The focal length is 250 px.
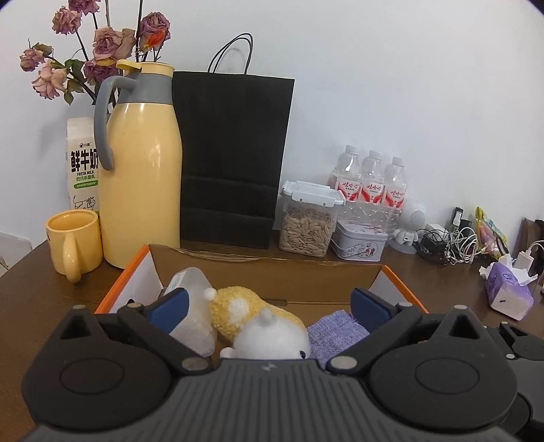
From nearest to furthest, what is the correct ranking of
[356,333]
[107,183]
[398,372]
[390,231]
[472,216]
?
[398,372]
[356,333]
[107,183]
[390,231]
[472,216]

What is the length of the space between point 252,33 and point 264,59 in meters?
0.075

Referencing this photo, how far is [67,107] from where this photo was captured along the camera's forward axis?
46.1 centimetres

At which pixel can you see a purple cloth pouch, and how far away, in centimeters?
[337,331], 24.8 centimeters

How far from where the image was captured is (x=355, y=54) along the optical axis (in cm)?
47.5

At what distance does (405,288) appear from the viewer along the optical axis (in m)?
0.280

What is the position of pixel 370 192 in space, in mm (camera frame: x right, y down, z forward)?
(229, -80, 548)

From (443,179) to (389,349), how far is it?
2.367 feet

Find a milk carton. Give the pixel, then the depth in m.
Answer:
[81,163], 0.362 m

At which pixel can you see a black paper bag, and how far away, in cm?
(234, 156), 44.6 cm

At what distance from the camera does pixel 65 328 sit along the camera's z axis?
6.4 centimetres

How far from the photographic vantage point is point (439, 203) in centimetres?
62.3

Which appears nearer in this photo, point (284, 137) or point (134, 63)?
point (134, 63)

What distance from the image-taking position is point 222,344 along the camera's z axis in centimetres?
23.1

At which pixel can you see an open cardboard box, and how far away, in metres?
[272,275], 0.321 metres

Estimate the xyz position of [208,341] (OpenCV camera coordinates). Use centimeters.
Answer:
(-5.8, 10.7, 21.8)

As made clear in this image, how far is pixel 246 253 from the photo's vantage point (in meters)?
0.476

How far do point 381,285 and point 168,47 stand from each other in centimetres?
64.3

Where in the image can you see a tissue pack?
(508, 292)

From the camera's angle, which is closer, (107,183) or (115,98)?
(107,183)

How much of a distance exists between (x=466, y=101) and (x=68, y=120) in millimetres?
994

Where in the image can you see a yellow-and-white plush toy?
(251, 316)

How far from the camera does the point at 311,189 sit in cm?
49.5
